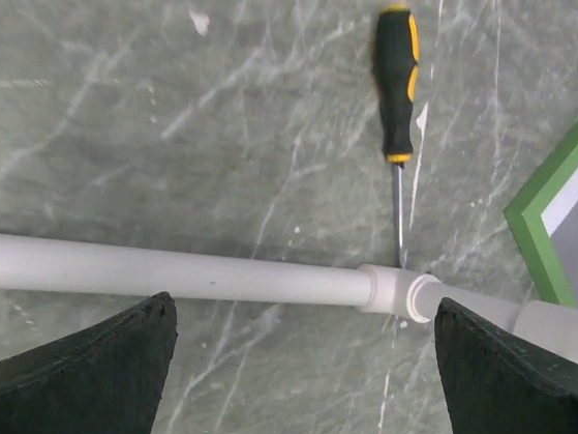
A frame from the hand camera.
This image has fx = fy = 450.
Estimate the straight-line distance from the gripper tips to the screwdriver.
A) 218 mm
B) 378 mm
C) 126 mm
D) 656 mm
A)
